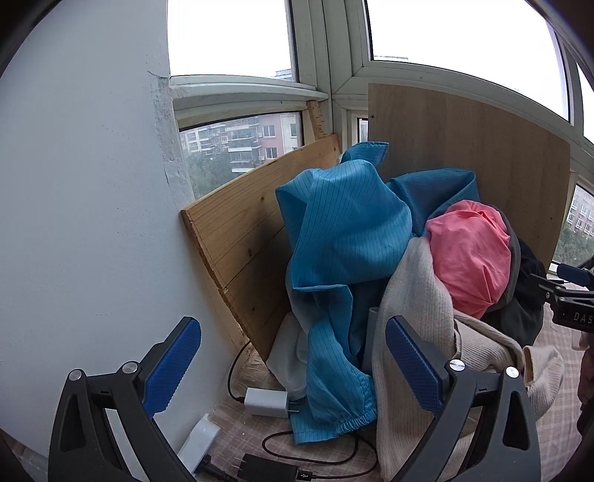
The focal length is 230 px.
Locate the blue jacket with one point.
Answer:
[345, 237]

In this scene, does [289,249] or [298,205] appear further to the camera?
[289,249]

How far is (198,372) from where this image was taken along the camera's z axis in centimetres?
22.8

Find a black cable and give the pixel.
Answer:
(309,460)

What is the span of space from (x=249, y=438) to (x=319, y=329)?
0.188 m

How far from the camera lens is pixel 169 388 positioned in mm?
71

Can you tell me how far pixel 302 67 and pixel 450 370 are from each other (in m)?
0.565

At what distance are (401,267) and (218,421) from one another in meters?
0.330

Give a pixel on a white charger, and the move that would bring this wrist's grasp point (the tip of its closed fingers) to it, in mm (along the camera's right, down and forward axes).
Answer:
[266,402], offset (-35, 153, 109)

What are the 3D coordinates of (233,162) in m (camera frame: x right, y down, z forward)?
(-0.088, -0.128, 0.305)

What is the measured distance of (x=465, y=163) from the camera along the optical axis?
1.151ft

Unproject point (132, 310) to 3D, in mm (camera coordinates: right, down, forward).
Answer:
(-132, 49, 148)

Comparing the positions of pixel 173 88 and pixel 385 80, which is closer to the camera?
pixel 173 88

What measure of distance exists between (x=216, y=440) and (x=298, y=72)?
2.291 feet

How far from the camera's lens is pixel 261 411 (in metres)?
0.246

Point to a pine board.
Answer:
[244, 230]

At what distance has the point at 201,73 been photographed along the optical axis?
21.1 centimetres

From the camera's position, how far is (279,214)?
0.305 metres

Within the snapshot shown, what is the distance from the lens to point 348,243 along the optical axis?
25.7 centimetres

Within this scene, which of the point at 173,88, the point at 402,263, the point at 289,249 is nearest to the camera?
the point at 173,88

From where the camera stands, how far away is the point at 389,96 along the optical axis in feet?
1.215
